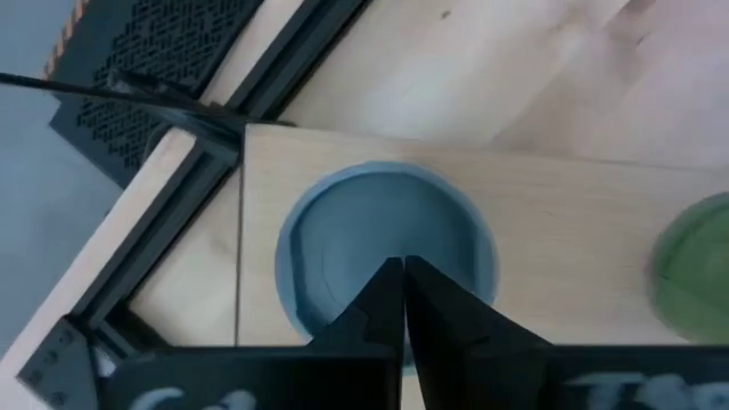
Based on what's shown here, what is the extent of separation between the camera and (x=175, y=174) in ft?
0.656

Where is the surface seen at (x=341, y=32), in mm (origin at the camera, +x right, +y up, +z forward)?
(-14, 92, 191)

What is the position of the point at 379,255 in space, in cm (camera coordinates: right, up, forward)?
(0.4, -1.5, 11.8)

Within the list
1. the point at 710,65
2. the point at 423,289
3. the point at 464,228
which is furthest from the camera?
the point at 710,65

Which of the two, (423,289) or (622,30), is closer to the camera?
(423,289)

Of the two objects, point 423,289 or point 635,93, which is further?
point 635,93

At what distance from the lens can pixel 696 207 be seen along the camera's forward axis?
144mm

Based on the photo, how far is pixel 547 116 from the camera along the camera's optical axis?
187mm

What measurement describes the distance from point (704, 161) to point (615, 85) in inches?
2.25

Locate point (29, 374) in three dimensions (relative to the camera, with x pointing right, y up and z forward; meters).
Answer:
(-0.212, -0.104, 0.229)

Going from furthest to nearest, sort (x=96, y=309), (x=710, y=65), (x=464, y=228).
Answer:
(x=96, y=309)
(x=710, y=65)
(x=464, y=228)

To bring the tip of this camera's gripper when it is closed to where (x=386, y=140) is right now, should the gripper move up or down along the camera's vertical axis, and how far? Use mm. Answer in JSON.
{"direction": "up", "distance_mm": 48}

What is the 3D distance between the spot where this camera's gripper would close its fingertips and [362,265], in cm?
1.4

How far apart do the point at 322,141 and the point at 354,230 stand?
5.7 centimetres

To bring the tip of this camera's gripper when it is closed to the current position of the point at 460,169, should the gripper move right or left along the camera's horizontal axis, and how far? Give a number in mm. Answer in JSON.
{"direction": "right", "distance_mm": 28}

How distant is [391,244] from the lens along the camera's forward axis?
4.61 inches

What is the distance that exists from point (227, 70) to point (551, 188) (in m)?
0.170

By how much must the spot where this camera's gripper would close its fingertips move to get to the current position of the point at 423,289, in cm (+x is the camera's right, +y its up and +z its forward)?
(0.2, 0.1, -2.7)

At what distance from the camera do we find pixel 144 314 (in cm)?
23.9

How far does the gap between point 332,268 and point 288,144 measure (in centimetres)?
6.8

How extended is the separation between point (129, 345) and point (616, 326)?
0.262m

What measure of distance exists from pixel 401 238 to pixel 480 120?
4.11 inches

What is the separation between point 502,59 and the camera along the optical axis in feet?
0.608

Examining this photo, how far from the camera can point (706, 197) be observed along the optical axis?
0.143 m

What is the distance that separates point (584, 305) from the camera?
155 millimetres

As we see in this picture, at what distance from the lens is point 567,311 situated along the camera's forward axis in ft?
0.513
